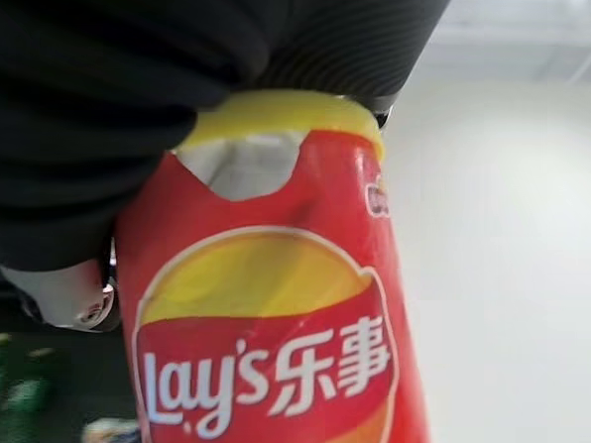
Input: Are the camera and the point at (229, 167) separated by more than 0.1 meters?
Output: No.
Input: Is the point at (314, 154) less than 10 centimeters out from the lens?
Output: Yes.
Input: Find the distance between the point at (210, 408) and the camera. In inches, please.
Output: Roughly 2.8 inches.
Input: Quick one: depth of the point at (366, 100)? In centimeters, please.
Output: Roughly 8.6 centimeters.
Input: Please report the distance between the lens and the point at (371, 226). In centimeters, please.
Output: Roughly 8.1 centimeters.
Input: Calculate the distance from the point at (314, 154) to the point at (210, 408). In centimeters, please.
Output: Roughly 6.6 centimeters.
